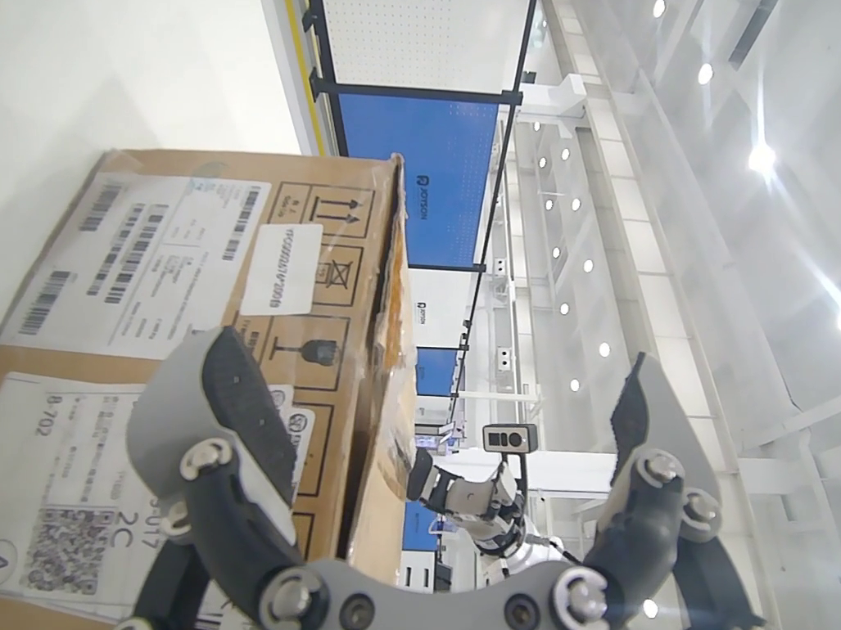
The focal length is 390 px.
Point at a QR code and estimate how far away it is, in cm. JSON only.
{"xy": [70, 537], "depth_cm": 11.8}
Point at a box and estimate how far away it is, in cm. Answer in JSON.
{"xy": [33, 541], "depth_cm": 11.7}
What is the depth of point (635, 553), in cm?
6.7
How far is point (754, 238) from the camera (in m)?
4.532
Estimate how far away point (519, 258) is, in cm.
708.4
